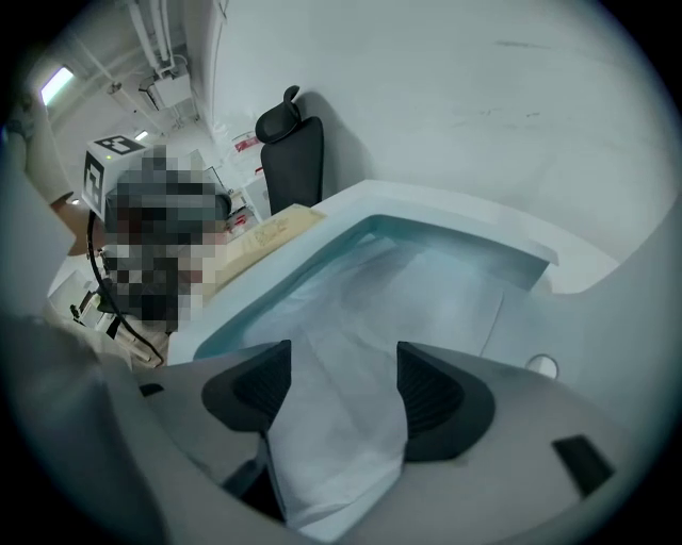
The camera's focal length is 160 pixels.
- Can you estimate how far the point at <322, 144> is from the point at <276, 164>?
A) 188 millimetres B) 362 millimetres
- B
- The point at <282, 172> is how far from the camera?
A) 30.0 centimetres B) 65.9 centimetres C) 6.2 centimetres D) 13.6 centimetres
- B
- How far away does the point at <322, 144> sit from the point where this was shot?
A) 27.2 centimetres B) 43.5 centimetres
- B
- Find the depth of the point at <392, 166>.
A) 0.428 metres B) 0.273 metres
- A
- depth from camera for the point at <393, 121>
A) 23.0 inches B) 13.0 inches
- B
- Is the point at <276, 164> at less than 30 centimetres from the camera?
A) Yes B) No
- B
